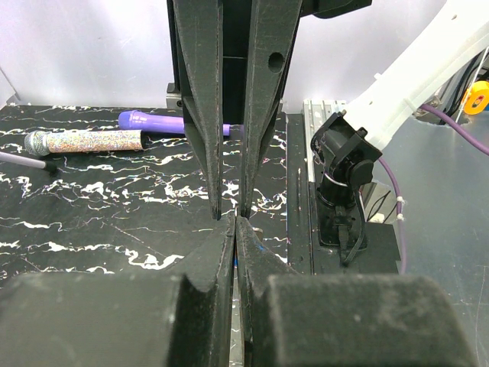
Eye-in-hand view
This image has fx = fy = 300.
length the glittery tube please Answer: 18.5cm
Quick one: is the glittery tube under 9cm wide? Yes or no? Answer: yes
